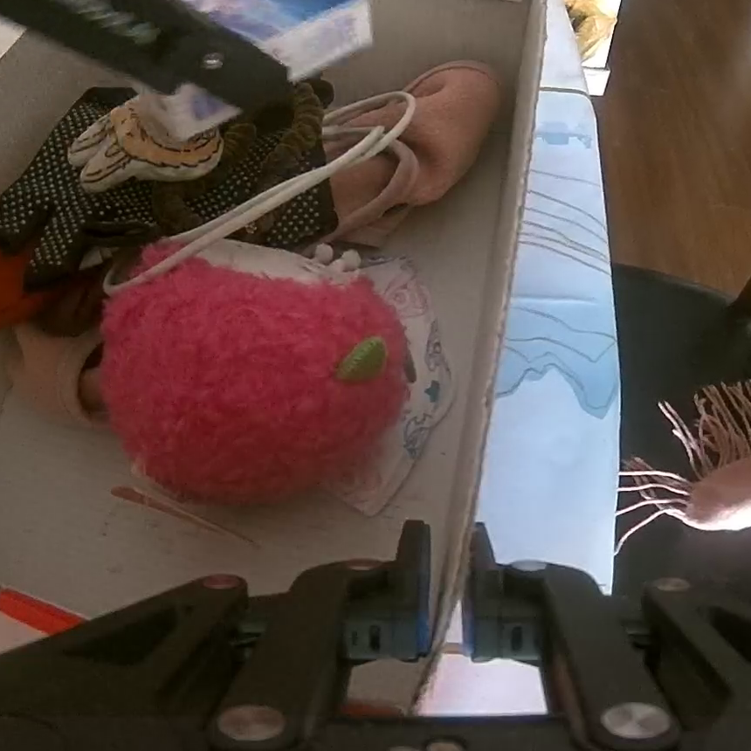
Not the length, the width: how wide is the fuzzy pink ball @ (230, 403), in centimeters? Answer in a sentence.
The fuzzy pink ball @ (230, 403) measures 6.4 centimeters across.
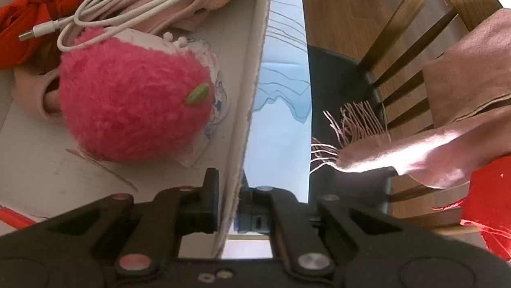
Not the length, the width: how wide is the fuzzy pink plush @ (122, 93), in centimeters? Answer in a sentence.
The fuzzy pink plush @ (122, 93) measures 6.3 centimeters across.
